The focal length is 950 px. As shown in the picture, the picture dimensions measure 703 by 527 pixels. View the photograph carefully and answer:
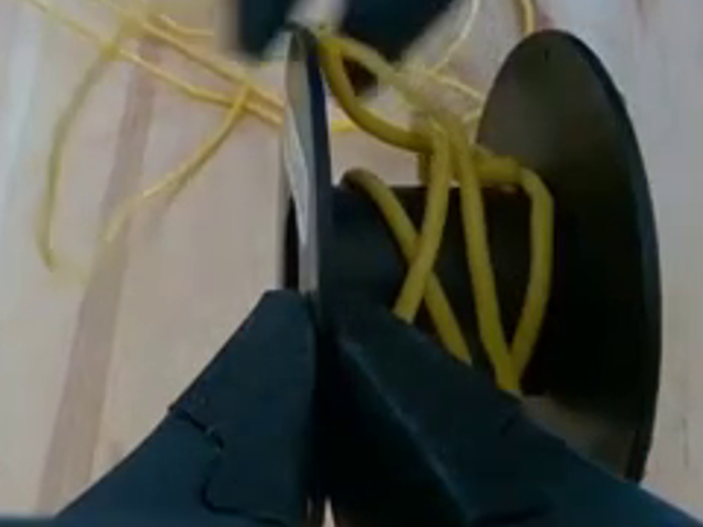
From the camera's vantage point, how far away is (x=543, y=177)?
0.139 metres

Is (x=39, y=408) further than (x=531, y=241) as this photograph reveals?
Yes

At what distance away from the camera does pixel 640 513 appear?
0.208 ft

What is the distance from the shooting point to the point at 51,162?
310 millimetres

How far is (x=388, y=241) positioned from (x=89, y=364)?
0.604ft

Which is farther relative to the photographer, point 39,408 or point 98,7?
point 98,7

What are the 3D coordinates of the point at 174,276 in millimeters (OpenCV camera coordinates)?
(-56, 4, 295)

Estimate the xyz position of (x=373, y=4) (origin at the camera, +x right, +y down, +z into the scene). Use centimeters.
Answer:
(0.4, -4.9, 18.0)

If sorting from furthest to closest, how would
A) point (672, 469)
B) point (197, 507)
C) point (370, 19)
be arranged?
point (672, 469)
point (370, 19)
point (197, 507)

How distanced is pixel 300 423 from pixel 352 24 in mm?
121

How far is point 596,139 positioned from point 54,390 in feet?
0.666

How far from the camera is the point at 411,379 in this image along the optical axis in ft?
0.267

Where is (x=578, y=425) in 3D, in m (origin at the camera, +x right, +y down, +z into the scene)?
(0.028, 0.020, 0.129)

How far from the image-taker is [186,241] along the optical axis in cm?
29.9

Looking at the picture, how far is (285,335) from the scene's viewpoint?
9.0cm

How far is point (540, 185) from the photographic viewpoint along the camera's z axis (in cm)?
13.7

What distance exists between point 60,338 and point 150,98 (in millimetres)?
88

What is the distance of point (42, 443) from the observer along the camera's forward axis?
27.8 cm

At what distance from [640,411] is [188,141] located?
218mm

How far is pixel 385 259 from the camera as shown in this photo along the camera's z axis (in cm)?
12.4

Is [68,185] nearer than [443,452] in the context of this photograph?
No

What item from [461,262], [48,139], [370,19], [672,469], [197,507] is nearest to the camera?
[197,507]
